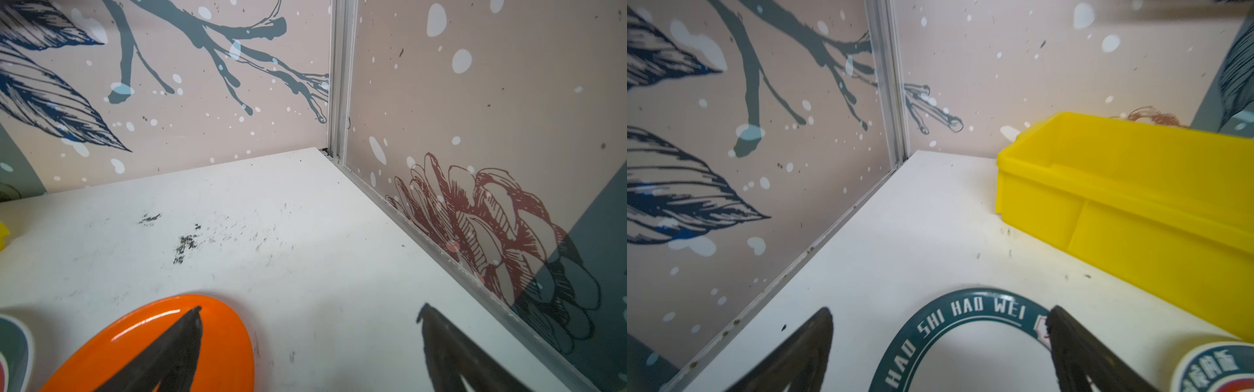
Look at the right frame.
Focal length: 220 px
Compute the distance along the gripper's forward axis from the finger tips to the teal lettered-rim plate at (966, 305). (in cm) 8.0 cm
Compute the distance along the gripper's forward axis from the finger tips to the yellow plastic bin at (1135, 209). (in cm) 11.3 cm
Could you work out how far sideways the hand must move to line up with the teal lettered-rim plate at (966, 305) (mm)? right: 27 mm
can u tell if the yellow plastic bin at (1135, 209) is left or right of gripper right
